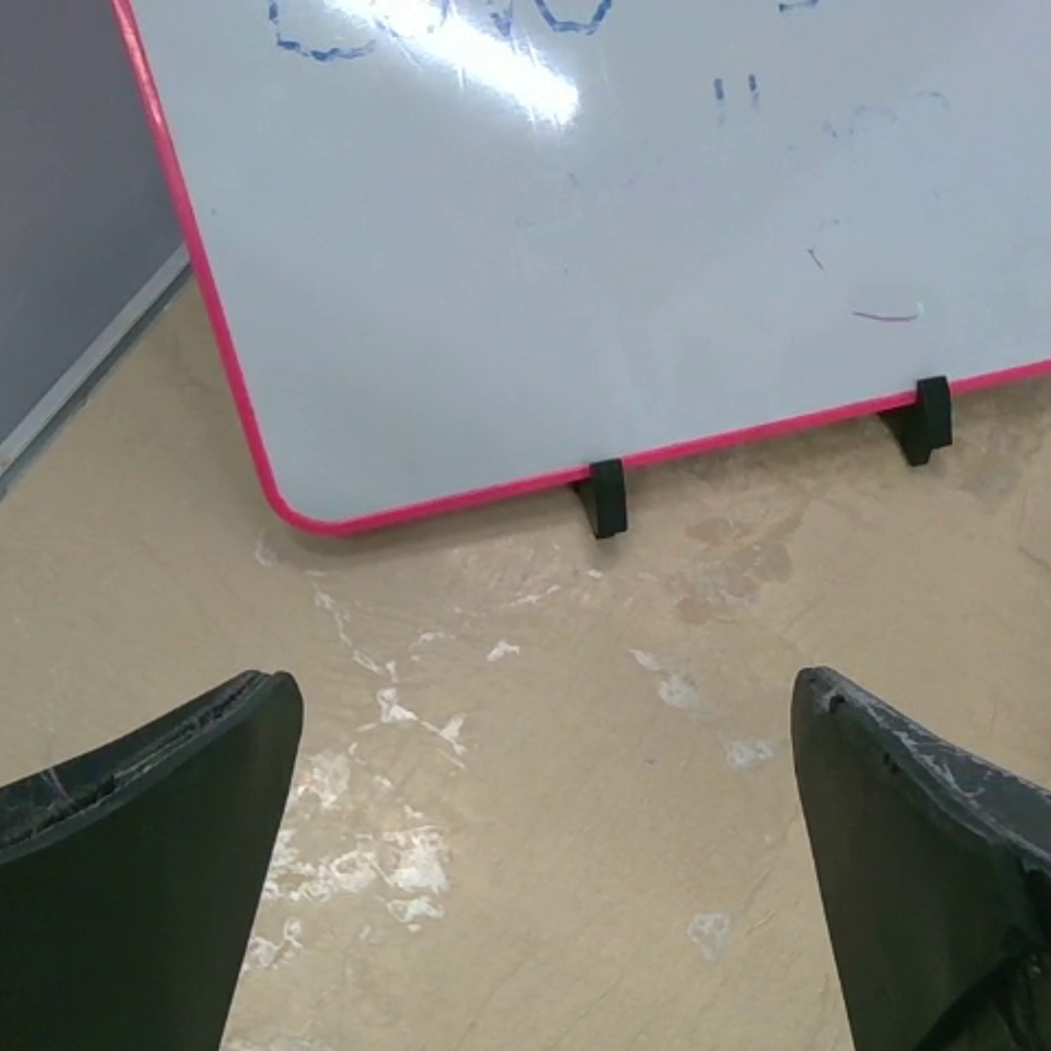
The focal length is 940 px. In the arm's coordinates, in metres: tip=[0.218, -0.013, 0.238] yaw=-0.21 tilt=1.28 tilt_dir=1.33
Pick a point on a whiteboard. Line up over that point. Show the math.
Whiteboard: pixel (592, 231)
Going straight down, the gripper lands at: (514, 862)
Error right in the picture ≈ 0.021 m
Error up in the picture ≈ 0.217 m
Picture right, in the arm's axes = (cos(yaw), sin(yaw)) = (cos(-0.21), sin(-0.21)) = (0.978, -0.208)
Picture up, in the arm's axes = (-sin(yaw), cos(yaw)) = (0.208, 0.978)
Move = error right × picture right + error up × picture up = 0.021 × (0.978, -0.208) + 0.217 × (0.208, 0.978) = (0.066, 0.208) m
Target = tip + move = (0.218, -0.013) + (0.066, 0.208) = (0.284, 0.195) m
Distance to move = √(0.066² + 0.208²) = 0.218 m
Already lined up (within 0.02 m)? 0.218 ≥ 0.02, so no
